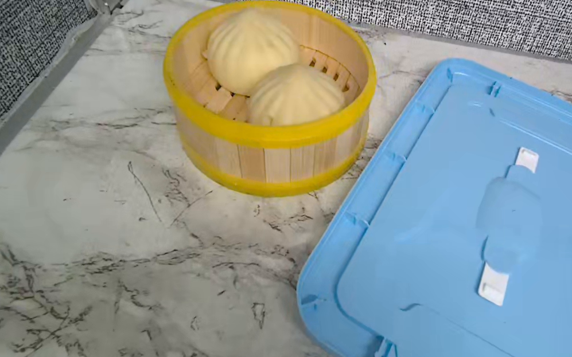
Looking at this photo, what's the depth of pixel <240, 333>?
9.9 in
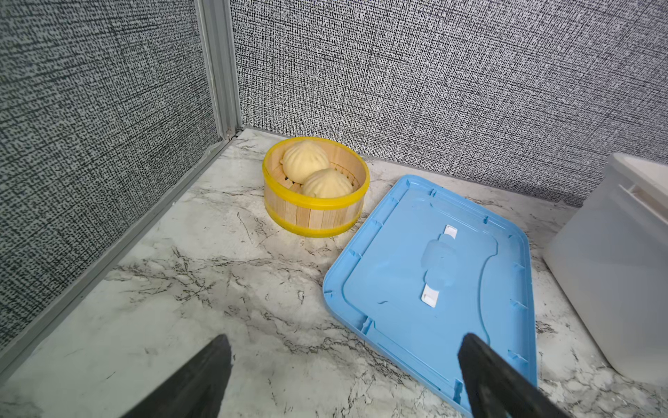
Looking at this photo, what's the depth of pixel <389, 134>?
21.5 in
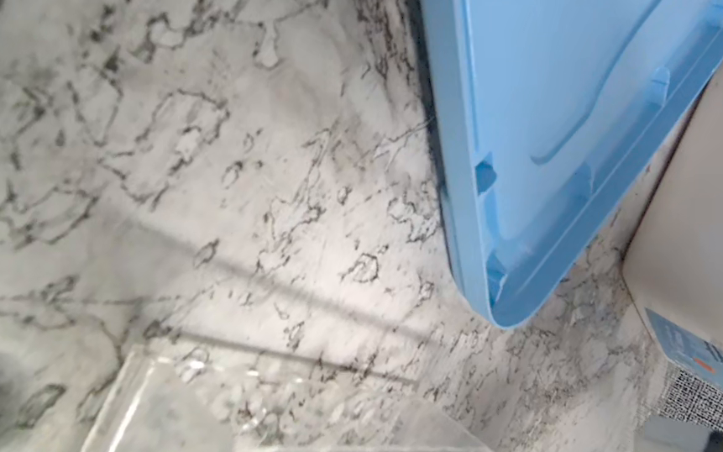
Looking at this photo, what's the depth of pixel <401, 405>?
8.4 in
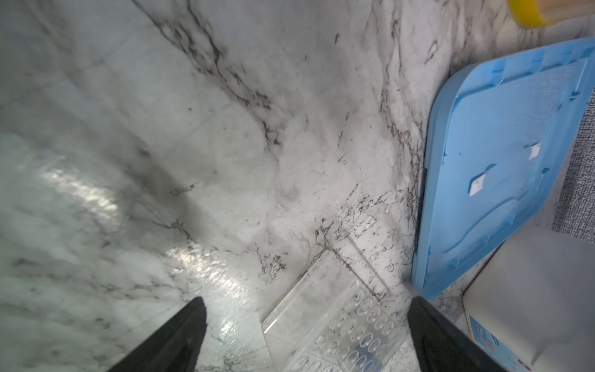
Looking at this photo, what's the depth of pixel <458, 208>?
9.4 in
